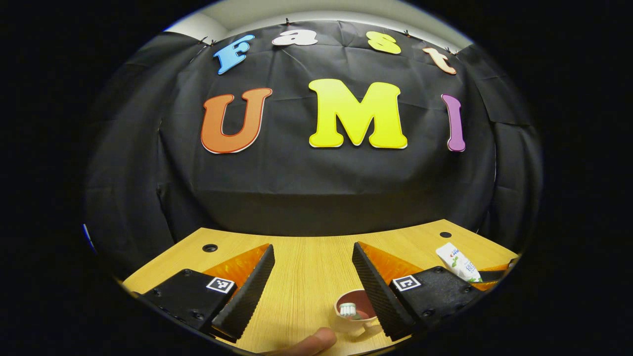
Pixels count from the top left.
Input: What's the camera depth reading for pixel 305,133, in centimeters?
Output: 48.4 cm.
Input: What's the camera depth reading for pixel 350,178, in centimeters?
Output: 48.7 cm.
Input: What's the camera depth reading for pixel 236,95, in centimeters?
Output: 47.0 cm.
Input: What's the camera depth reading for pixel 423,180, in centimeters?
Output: 49.3 cm.
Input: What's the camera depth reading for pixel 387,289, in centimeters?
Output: 6.3 cm.
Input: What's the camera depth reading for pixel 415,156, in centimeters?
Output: 48.6 cm.
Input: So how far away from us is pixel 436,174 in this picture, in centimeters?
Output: 49.1 cm.
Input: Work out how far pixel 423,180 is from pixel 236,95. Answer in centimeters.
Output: 80.4 cm.
